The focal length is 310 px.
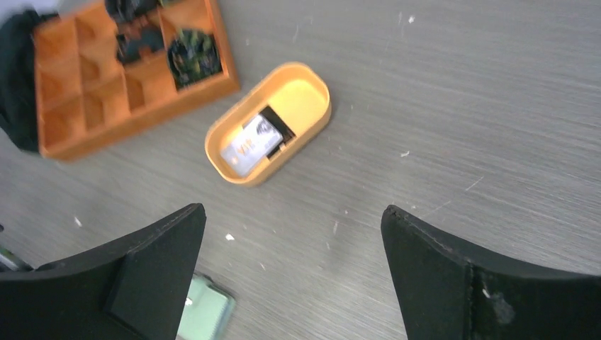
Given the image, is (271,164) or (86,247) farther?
(86,247)

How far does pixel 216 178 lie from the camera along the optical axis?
1.539 ft

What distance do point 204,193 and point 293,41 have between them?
27.9cm

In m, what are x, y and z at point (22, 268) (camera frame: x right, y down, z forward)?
(-0.461, 0.160, 0.509)

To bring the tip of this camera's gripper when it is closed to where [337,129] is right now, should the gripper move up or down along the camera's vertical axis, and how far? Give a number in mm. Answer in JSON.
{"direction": "up", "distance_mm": 81}

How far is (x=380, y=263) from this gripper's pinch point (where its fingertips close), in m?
0.279

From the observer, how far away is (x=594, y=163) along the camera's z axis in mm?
359

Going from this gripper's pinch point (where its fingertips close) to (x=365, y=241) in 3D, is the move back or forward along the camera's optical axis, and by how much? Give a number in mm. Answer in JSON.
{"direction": "forward", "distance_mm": 249}

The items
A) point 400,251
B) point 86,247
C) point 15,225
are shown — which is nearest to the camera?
point 400,251

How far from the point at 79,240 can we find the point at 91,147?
15.6cm

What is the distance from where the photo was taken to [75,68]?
1.831 feet

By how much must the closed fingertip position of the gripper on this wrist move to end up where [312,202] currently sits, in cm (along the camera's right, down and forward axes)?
(2.4, 2.1, 27.7)

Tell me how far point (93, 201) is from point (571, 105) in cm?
71.2

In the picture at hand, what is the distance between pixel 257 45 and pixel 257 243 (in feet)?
1.046

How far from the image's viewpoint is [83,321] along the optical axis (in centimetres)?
6.6

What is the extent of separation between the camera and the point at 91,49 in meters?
0.547

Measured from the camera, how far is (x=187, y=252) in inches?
5.00

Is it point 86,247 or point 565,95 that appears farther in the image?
point 86,247

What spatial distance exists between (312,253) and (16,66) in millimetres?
600

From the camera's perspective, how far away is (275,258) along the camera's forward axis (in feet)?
1.380

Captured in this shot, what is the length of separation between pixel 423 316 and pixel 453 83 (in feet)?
1.314

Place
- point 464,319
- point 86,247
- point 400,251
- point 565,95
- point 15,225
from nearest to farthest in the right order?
point 464,319 < point 400,251 < point 565,95 < point 86,247 < point 15,225

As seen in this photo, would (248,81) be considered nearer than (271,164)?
No

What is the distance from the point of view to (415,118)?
42.0 cm

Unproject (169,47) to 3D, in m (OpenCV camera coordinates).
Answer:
(-0.189, -0.188, 0.454)

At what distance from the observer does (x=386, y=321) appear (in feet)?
1.220

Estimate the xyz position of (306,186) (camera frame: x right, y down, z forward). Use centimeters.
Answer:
(1.4, 1.8, 43.4)
